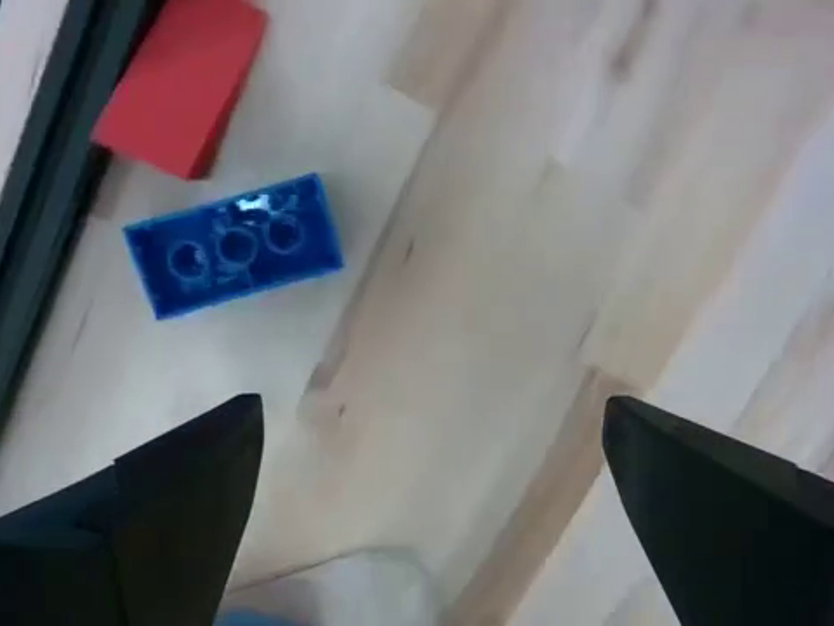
fingertip move to the blue block at (233, 263) ... left by 5.7 cm, then up by 1.2 cm, then forward by 7.4 cm
fingertip move to the red block at (183, 86) ... left by 6.9 cm, then up by 6.3 cm, then forward by 7.9 cm
